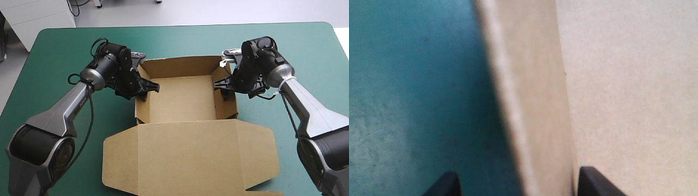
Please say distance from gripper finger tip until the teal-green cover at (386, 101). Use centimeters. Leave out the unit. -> 10.3
